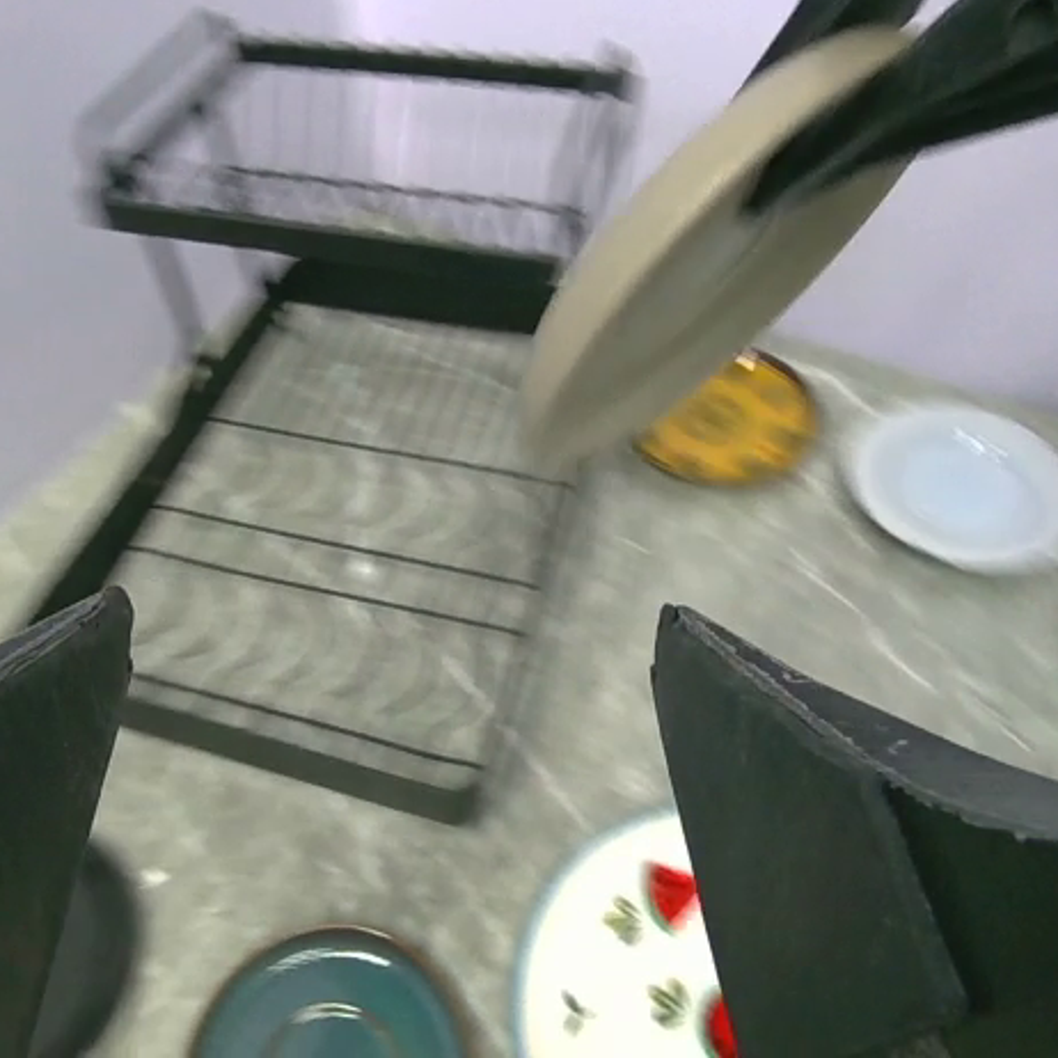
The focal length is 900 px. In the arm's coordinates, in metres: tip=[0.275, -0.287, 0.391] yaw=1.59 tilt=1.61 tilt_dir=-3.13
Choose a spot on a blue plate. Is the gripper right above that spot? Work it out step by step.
Blue plate: pixel (330, 990)
Where the gripper would land: below the picture
Error right in the picture ≈ -0.074 m
Error up in the picture ≈ 0.032 m
Picture right, in the arm's axes = (cos(yaw), sin(yaw)) = (cos(1.59), sin(1.59)) = (-0.019, 1.000)
Picture up, in the arm's axes = (-sin(yaw), cos(yaw)) = (-1.000, -0.019)
Move = error right × picture right + error up × picture up = -0.074 × (-0.019, 1.000) + 0.032 × (-1.000, -0.019) = (-0.031, -0.075) m
Goal = tip + move = (0.275, -0.287) + (-0.031, -0.075) = (0.244, -0.362) m
Length of the move = √((-0.031)² + (-0.075)²) = 0.081 m
Lined up (within 0.02 m)? 0.081 ≥ 0.02, so no
